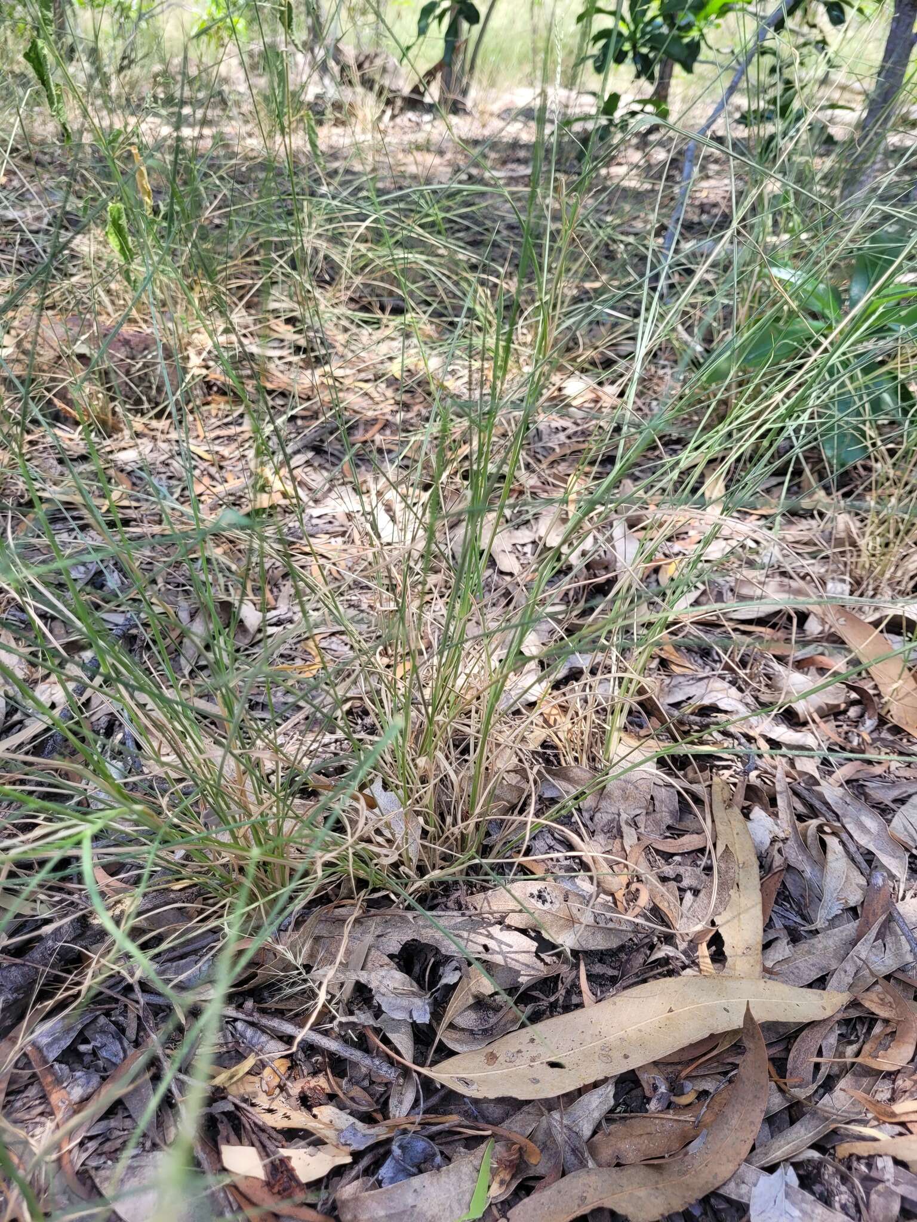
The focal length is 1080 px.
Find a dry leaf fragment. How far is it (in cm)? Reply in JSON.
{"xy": [622, 1034], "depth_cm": 36.7}
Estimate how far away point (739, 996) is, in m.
0.38
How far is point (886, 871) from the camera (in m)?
0.42
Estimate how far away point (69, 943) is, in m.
0.37
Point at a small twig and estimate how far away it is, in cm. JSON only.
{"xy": [318, 1042], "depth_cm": 36.2}
